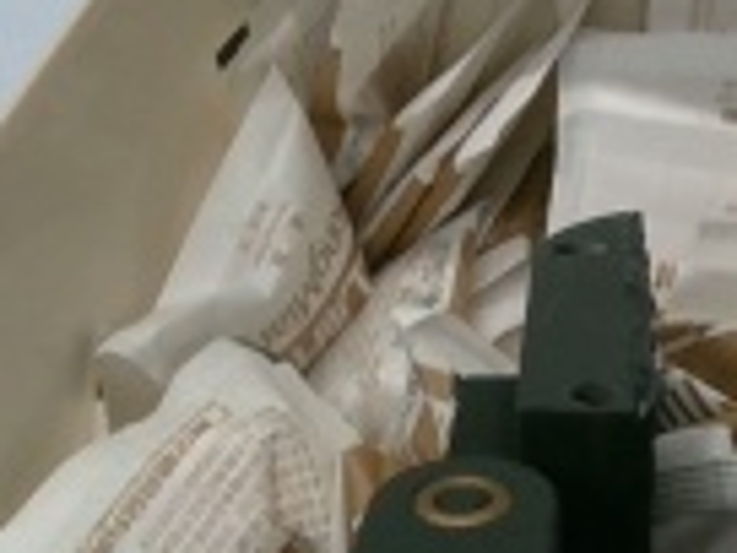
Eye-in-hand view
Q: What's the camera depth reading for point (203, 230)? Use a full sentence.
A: Along the camera's viewing axis, point (203, 230) is 20.7 centimetres out.
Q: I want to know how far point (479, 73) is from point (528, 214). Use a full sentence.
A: The segment joining point (479, 73) and point (528, 214) has a length of 2.8 centimetres.
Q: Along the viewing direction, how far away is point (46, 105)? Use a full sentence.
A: Looking through the camera, point (46, 105) is about 18.4 centimetres away.
